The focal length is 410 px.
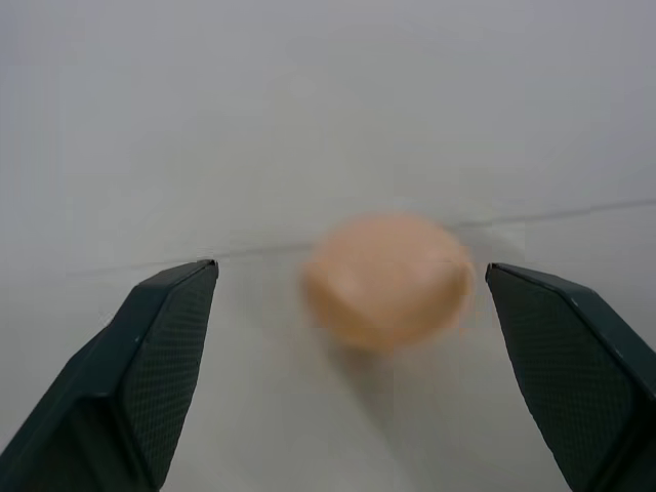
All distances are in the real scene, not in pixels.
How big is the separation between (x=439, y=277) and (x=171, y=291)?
78mm

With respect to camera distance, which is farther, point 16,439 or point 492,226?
point 492,226

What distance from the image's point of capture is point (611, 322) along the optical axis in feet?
0.22

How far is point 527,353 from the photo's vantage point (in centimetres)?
8.3

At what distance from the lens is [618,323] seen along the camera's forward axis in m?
0.07

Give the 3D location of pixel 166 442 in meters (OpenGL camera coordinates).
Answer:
(-0.028, -0.033, -0.070)

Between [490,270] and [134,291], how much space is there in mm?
79

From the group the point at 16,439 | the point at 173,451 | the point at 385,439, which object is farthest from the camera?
the point at 385,439

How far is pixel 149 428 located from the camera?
2.52 inches

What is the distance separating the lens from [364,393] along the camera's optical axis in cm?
11.5

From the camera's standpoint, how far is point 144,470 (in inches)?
2.52

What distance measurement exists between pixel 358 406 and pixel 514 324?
4.8cm

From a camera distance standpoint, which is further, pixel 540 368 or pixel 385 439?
pixel 385 439

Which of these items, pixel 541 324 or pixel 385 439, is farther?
pixel 385 439

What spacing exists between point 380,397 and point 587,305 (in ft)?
0.20

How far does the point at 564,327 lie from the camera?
0.231 feet

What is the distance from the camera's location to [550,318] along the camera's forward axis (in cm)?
7.4

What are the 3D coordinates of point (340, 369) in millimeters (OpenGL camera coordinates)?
(4, -35, -119)

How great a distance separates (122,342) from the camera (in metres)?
0.06

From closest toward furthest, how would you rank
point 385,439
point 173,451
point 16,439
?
point 16,439, point 173,451, point 385,439

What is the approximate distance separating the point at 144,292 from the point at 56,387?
20mm

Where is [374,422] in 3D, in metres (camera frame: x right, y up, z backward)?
(0.012, -0.047, -0.110)
